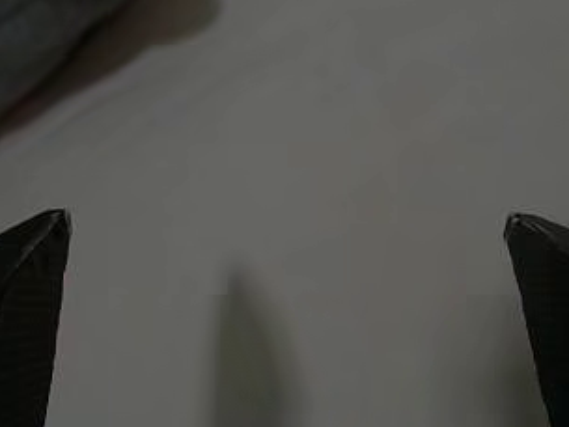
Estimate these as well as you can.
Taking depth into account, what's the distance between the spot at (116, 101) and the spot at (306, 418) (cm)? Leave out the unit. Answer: 12.6
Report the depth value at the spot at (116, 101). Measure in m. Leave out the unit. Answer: 0.244
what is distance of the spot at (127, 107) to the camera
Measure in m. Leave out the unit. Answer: 0.240
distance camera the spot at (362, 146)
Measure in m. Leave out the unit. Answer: 0.187
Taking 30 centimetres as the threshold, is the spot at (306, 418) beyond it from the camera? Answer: Nope.
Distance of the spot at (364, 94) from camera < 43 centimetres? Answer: Yep.
